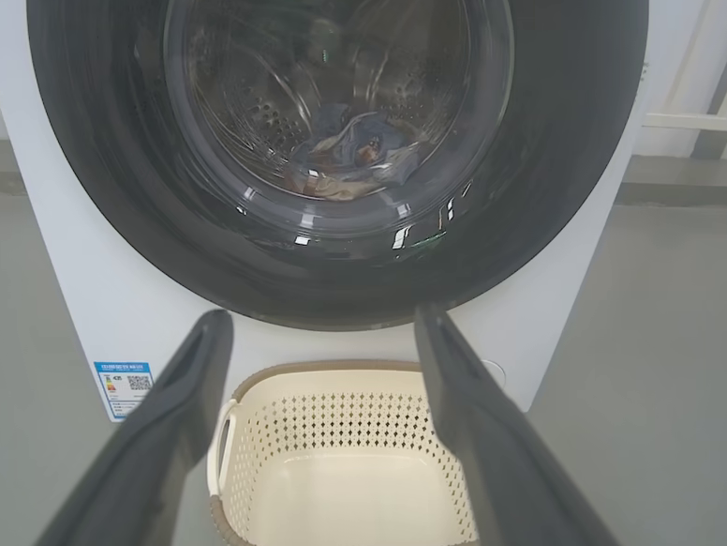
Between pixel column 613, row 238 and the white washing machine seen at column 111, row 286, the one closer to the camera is the white washing machine seen at column 111, row 286.
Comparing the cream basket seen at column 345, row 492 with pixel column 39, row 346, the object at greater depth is pixel column 39, row 346.
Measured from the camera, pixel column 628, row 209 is 1331 millimeters away.
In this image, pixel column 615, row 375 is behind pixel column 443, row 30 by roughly 373 millimeters.
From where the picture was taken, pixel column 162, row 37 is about 345 millimeters away.
